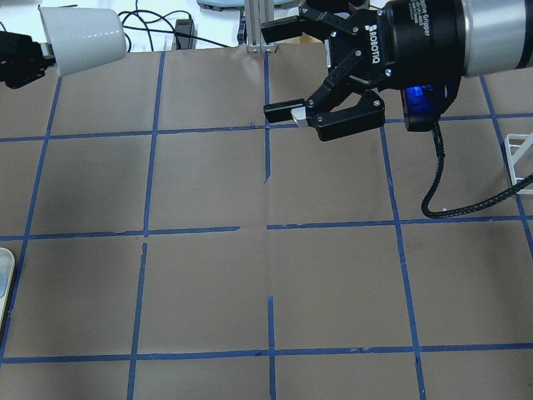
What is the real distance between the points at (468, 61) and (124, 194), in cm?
72.0
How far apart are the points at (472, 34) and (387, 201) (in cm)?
55.1
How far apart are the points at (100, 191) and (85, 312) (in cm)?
25.5
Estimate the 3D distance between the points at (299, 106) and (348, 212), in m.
0.51
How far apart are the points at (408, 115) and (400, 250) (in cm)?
43.9
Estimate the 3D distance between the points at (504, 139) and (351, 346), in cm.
53.7
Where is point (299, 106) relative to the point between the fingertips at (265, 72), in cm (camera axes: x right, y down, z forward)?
3.0, 4.1, -3.2
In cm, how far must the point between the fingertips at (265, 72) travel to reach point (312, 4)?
7.9
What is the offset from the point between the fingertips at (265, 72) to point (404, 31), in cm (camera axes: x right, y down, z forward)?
11.2, -1.0, -6.5
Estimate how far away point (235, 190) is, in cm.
91.9
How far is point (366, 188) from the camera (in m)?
0.91
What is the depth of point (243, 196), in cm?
91.4
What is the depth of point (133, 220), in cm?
90.7
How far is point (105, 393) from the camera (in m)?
0.77
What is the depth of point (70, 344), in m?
0.81
